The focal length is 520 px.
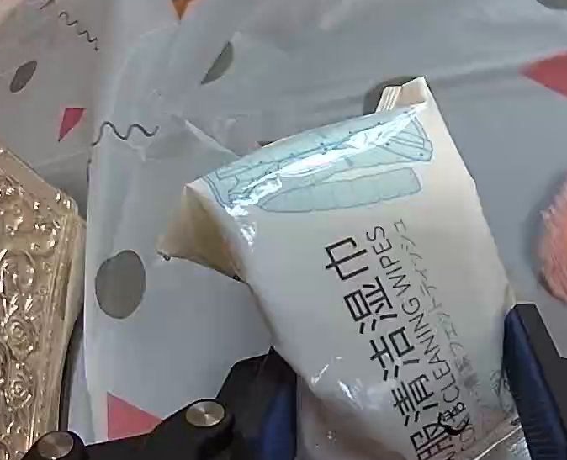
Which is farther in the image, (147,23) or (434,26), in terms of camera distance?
(147,23)

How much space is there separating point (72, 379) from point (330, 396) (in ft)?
0.553

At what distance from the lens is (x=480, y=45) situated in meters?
0.207

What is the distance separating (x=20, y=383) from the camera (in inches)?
7.31

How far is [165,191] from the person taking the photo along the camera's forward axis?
0.245 metres

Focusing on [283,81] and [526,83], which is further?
[283,81]

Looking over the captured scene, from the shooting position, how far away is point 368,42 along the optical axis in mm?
231

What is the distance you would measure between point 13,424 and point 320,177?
16.9 centimetres

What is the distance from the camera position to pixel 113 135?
0.872 feet

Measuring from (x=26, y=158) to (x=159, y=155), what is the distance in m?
0.125

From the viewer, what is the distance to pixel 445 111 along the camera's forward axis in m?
0.202

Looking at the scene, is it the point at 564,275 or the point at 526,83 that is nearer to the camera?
the point at 564,275

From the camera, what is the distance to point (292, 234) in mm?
96

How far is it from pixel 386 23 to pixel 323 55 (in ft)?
0.112

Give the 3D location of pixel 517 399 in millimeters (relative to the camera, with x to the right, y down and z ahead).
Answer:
(46, 36, 95)

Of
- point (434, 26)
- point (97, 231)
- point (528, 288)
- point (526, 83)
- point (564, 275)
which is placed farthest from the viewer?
point (97, 231)

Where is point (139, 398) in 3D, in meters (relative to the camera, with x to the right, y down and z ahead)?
(-0.063, 0.070, 0.205)

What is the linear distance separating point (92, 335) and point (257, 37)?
6.51 inches

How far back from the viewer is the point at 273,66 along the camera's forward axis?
0.244m

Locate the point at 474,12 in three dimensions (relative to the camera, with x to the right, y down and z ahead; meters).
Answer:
(0.087, -0.103, 0.215)

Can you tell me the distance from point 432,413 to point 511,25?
18.4 centimetres

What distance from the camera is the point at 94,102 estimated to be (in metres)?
0.289

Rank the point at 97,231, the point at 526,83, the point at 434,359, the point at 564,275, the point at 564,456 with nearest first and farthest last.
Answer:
1. the point at 564,456
2. the point at 434,359
3. the point at 564,275
4. the point at 526,83
5. the point at 97,231
